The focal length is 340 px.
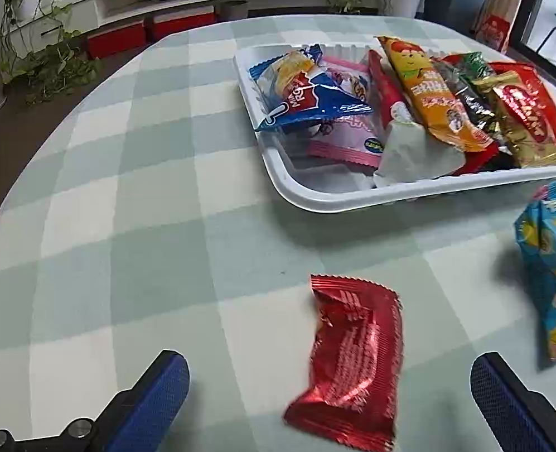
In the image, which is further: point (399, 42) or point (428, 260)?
point (399, 42)

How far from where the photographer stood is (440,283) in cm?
17.7

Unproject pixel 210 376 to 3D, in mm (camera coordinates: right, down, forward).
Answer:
(-33, 69, 148)

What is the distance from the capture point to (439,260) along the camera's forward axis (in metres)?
0.187

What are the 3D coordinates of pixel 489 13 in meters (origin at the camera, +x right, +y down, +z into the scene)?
(1.458, -1.636, 1.824)

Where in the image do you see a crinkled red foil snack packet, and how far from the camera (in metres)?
[354, 366], 0.135 metres

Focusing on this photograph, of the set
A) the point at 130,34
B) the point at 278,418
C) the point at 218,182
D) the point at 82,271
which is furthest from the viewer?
the point at 130,34

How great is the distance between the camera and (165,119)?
0.927 ft

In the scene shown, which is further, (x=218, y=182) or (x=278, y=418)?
(x=218, y=182)

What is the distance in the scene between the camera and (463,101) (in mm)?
234

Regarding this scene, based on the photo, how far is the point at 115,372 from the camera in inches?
5.84

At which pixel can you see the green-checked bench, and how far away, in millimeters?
(145, 246), 197 millimeters

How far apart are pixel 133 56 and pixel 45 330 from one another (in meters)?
2.063

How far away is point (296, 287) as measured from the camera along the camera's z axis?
0.584ft

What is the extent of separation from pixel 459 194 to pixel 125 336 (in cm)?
23.3

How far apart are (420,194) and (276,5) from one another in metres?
2.277

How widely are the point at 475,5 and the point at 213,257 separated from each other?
8.785 ft

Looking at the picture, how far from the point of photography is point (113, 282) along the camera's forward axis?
7.15 inches

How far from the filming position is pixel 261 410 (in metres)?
0.137
